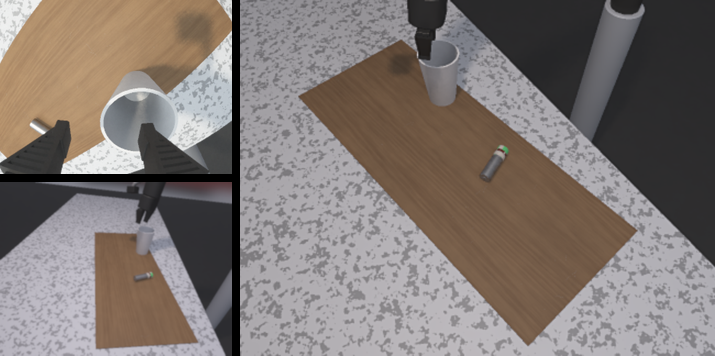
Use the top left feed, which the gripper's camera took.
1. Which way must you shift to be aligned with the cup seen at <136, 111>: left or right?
That's right.
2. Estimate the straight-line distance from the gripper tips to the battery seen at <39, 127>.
Estimated at 21.8 centimetres.
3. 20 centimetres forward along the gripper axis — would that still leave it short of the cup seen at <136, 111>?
no
